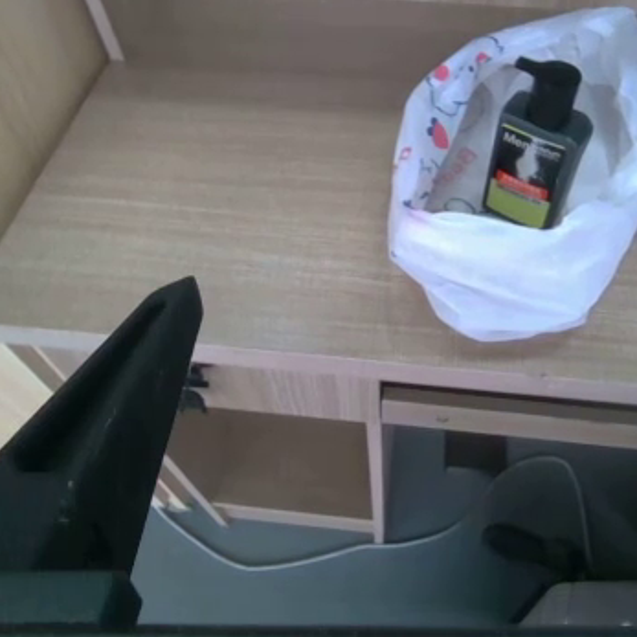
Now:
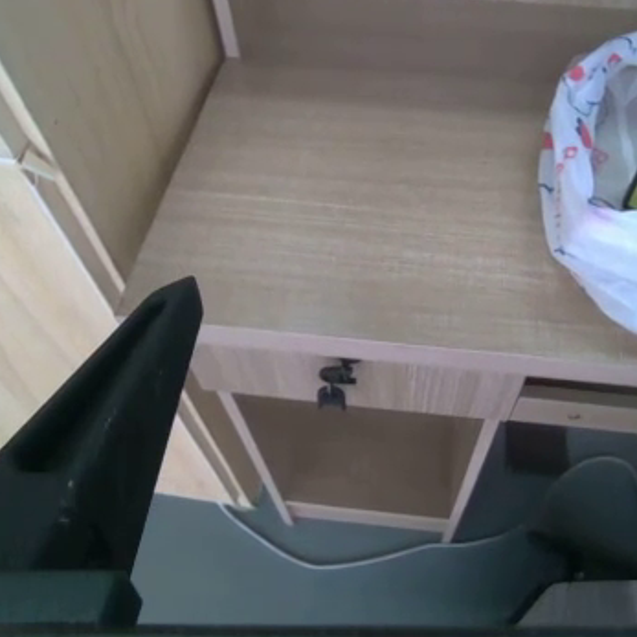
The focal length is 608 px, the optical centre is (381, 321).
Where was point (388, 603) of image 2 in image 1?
[317, 603]
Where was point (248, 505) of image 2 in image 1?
[182, 507]
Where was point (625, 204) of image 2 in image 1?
[482, 205]
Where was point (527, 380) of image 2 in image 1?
[384, 384]
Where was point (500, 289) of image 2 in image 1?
[344, 291]
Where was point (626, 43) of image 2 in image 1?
[492, 42]
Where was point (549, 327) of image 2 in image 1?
[388, 329]
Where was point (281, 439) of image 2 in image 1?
[200, 441]
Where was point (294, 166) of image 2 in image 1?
[159, 169]
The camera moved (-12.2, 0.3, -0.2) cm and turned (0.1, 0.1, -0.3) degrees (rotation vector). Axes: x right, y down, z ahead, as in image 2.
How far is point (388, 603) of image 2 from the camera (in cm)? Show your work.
Match in image 1: (317, 603)
Lens distortion: small
Without the rotation = (317, 603) rotated by (-0.1, -0.1, 0.3) degrees = (314, 604)
Parallax in x = 314 - 388 = -74 px
Pixels from centre = 314 - 381 = -67 px
Depth = (focal length × move right - pixels from centre × move ahead) / parallax = (608 × (-12.2) - (-67) × (-0.2)) / (-74) = (-7417.6 - 13.4) / (-74) = -7431 / (-74) = 100.4 cm
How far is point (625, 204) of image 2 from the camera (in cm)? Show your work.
Match in image 1: (482, 205)
Lens distortion: small
Without the rotation = (482, 205) rotated by (-0.1, -0.1, 0.3) degrees = (481, 207)
Parallax in x = 481 - 625 = -144 px
Pixels from centre = 481 - 381 = 100 px
Depth = (focal length × move right - pixels from centre × move ahead) / parallax = (608 × (-12.2) - 100 × (-0.2)) / (-144) = (-7417.6 - (-20)) / (-144) = -7397.6 / (-144) = 51.4 cm
